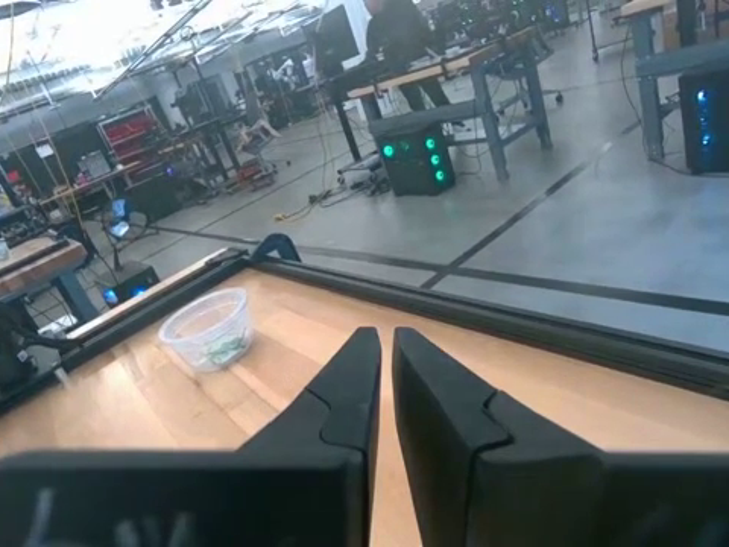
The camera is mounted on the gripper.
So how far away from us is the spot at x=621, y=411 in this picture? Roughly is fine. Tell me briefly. From the viewpoint of this photo, the spot at x=621, y=411 is 31 cm away.
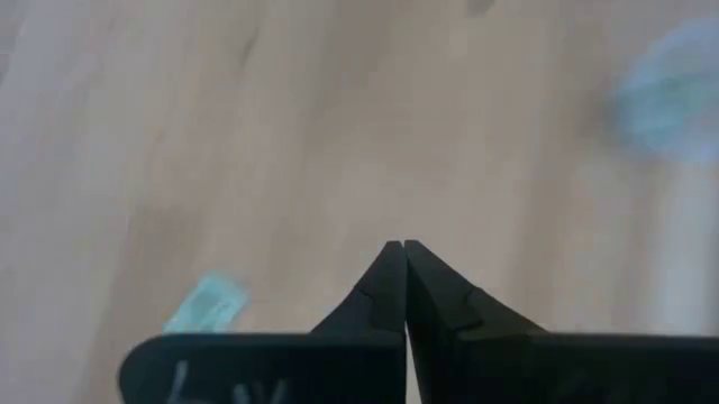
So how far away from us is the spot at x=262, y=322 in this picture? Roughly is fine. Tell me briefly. From the viewpoint of this photo, the spot at x=262, y=322 is 25 cm away.
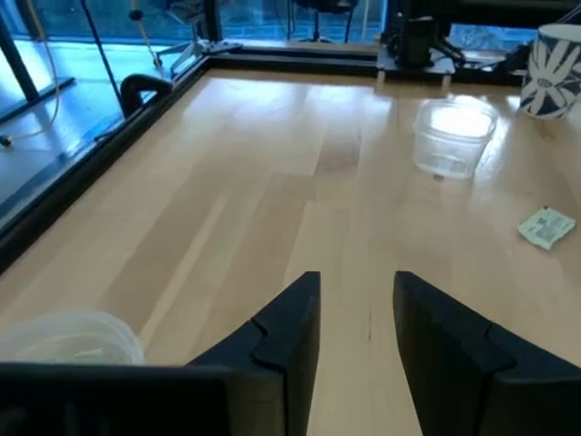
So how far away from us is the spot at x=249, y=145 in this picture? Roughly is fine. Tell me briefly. From the viewpoint of this photo, the spot at x=249, y=145 is 51 cm away.
